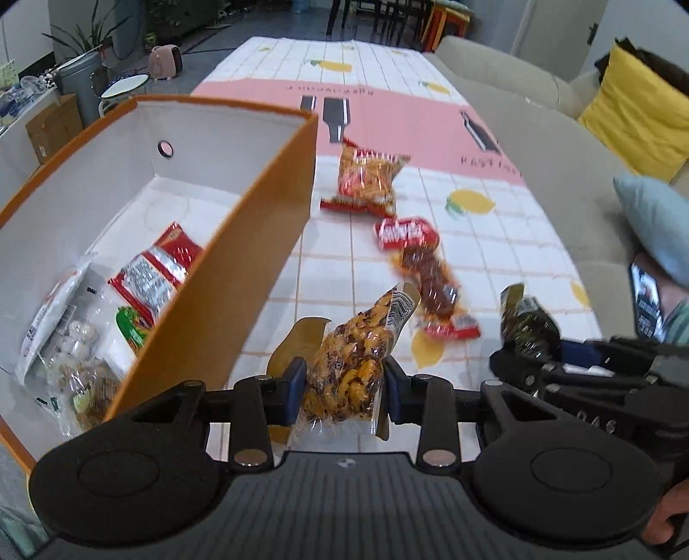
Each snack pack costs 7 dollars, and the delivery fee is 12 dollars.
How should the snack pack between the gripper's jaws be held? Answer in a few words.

Gently, without crushing the contents.

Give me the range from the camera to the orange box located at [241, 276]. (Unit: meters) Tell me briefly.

I'd estimate 0.192 meters.

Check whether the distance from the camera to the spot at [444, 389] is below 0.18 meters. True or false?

True

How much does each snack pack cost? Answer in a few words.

7 dollars each

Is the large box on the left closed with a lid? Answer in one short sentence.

No, its top is open.

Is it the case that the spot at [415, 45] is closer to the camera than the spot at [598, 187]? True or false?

False

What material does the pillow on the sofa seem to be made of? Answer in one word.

Fabric

